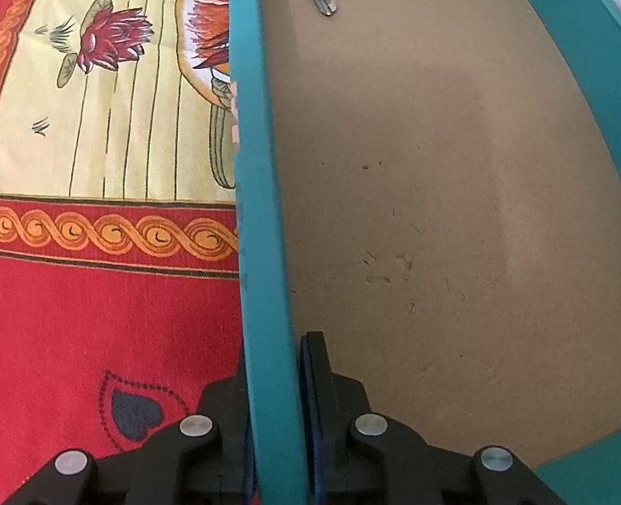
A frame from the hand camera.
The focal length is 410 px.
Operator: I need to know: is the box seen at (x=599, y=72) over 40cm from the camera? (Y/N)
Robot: N
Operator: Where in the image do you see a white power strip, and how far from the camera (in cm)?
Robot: I can't find the white power strip in this picture.
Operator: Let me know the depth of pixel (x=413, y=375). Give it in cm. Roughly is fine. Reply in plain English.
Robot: Approximately 13cm.
